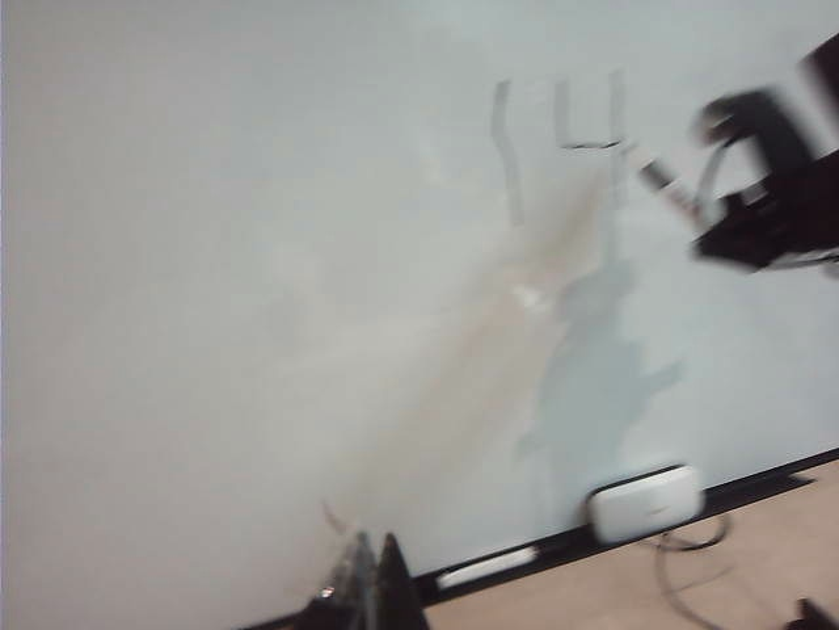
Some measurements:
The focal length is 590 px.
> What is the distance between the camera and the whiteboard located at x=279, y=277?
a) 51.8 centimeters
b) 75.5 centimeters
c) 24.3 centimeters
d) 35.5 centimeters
a
